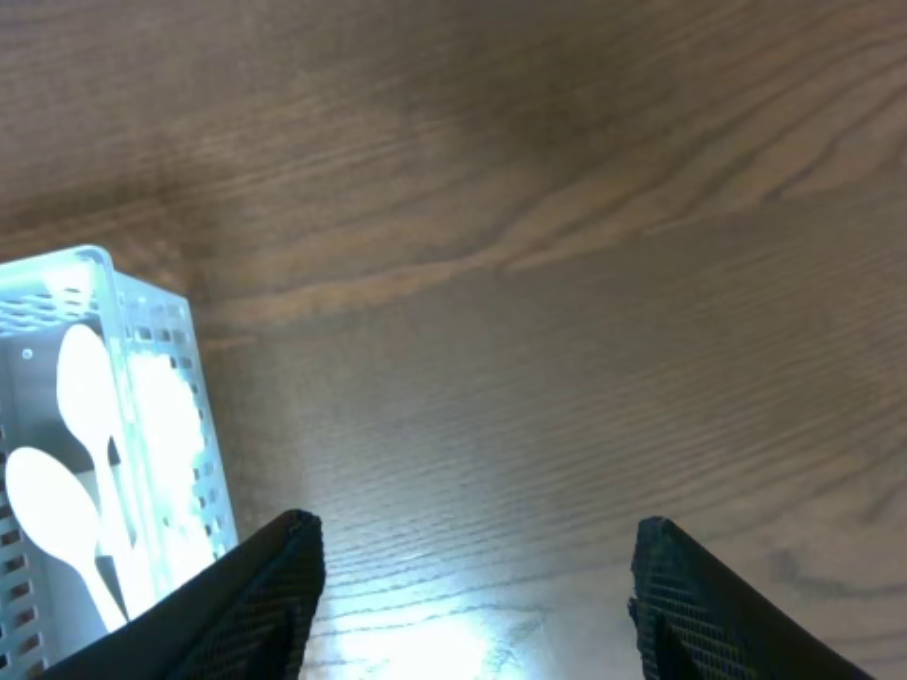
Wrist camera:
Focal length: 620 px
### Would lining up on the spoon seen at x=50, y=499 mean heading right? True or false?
False.

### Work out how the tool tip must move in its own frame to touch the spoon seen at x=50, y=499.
Left: 8.4in; down: 5.1in; forward: 6.7in.

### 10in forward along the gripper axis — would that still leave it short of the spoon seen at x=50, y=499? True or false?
False.

